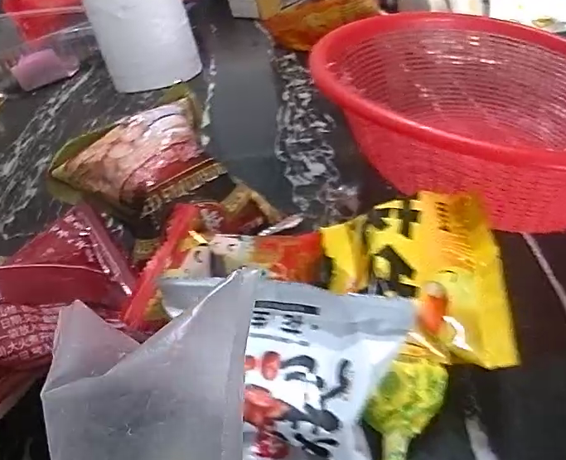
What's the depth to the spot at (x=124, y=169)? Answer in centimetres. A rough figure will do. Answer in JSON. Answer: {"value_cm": 19}
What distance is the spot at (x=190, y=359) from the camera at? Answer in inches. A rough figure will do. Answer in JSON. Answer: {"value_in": 3}
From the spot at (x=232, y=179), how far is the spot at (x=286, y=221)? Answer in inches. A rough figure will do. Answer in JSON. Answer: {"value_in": 1}
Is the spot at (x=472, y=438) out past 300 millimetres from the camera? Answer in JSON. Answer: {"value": false}
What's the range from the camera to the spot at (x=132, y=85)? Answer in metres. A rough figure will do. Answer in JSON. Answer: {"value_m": 0.40}
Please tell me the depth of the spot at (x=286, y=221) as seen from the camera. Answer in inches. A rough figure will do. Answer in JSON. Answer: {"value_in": 8}
